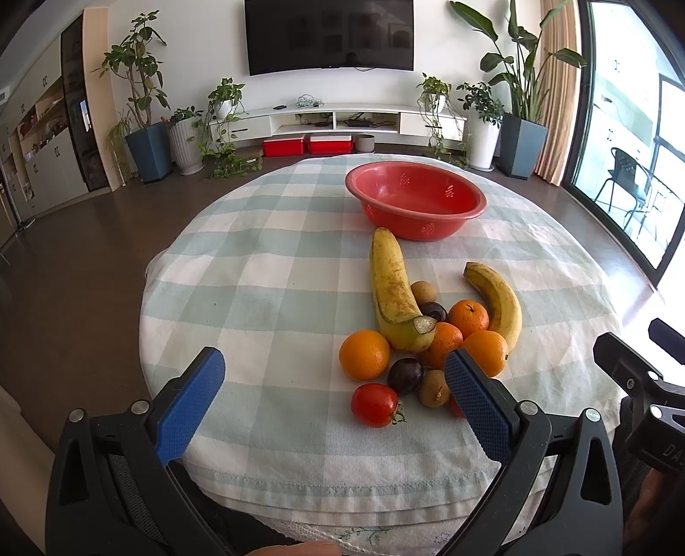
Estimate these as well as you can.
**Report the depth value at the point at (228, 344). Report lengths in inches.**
The depth is 8.7 in.

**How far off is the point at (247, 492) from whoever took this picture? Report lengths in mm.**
About 126 mm from the camera.

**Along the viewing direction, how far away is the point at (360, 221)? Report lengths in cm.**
37.1 cm.

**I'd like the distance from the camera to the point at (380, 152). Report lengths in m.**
Around 2.031 m.

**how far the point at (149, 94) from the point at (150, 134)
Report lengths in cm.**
About 42.0 cm, straight-line.

